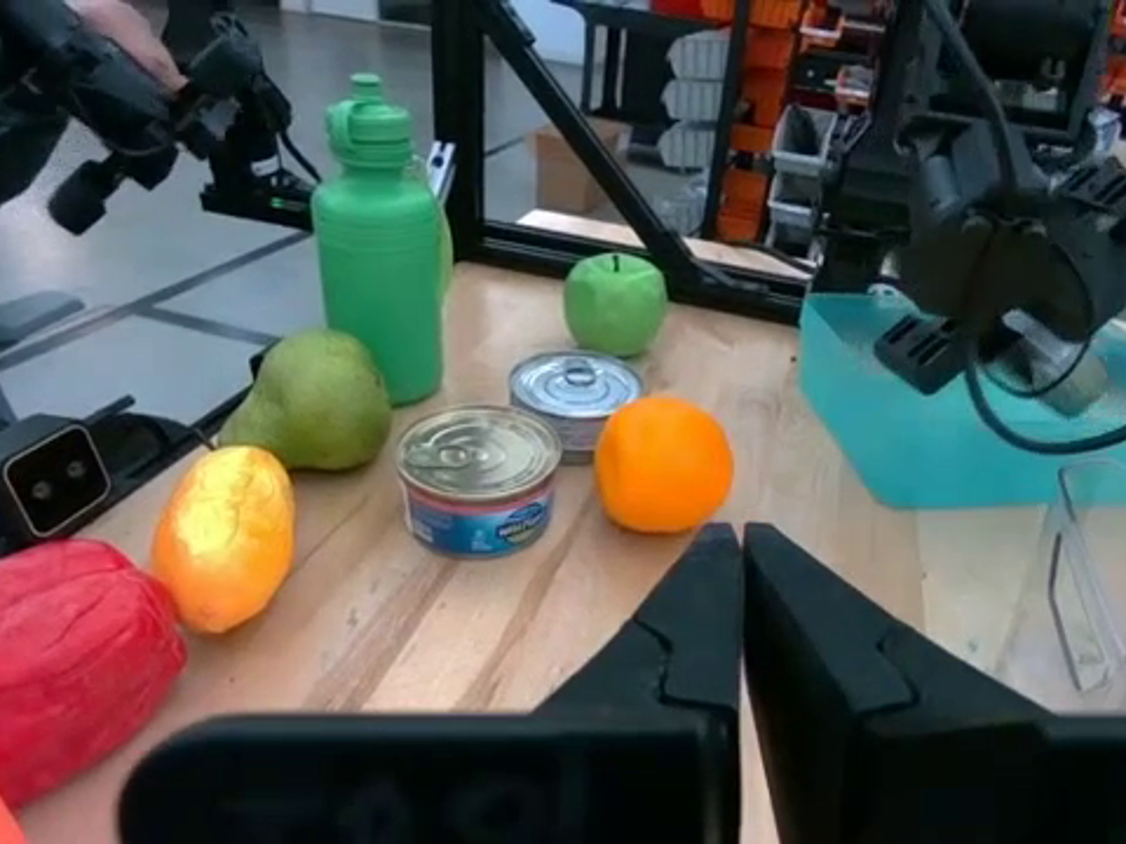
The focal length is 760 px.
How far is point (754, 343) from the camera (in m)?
0.64
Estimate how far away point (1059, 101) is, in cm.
35.4
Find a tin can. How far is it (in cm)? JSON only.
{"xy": [477, 453], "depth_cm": 39.6}
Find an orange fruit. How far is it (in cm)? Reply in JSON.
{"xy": [665, 460], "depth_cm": 38.8}
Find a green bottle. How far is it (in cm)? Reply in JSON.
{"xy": [378, 214], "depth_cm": 43.5}
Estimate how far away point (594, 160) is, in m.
0.65
